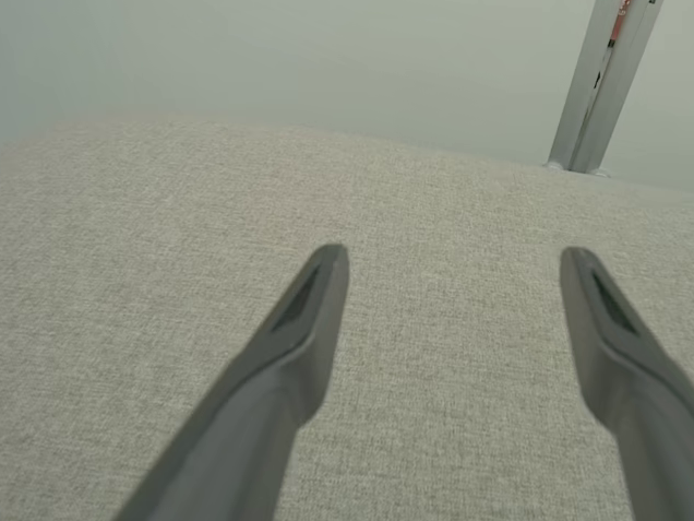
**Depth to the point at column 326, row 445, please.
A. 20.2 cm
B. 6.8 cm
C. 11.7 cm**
A.

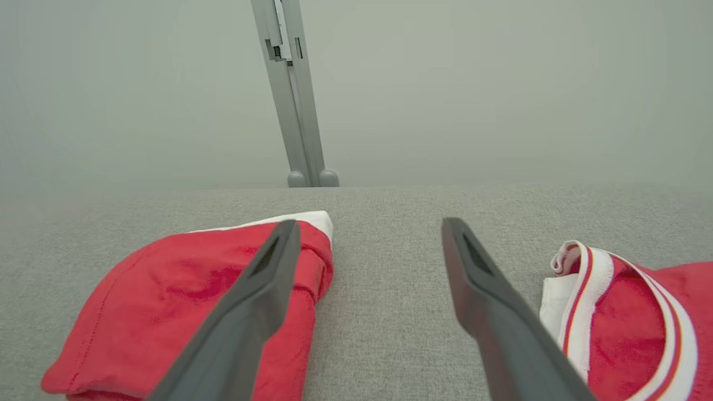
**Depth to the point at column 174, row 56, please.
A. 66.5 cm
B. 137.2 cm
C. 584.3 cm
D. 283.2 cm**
A.

